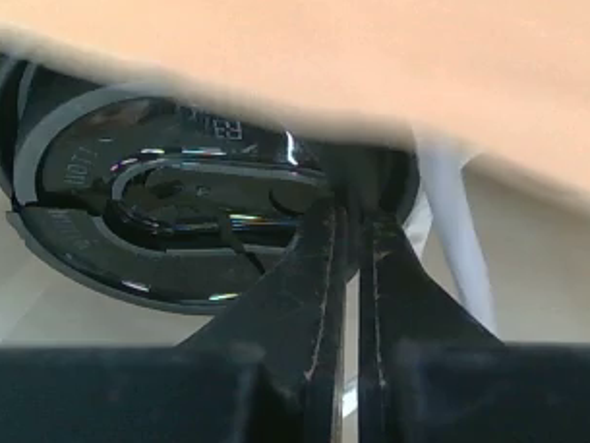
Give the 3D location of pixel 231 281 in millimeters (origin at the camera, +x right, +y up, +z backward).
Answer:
(-13, -13, -167)

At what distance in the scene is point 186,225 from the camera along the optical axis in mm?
160

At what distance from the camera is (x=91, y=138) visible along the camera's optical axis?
0.464ft

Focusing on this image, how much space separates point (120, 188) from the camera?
0.153 m

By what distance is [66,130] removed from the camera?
13.9cm

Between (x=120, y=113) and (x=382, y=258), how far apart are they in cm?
5.7

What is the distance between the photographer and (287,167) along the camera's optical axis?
143mm

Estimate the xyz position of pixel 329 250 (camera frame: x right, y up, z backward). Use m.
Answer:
(0.005, -0.004, -0.115)

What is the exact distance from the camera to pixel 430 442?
0.033 metres

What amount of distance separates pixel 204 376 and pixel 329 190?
0.110 metres

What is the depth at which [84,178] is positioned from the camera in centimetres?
15.0

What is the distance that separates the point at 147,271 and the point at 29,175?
34 millimetres

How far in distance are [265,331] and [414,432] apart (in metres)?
0.053

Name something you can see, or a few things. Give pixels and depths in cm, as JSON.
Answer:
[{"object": "lid", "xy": [163, 196], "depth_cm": 15.4}]

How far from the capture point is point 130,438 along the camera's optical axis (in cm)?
3.4
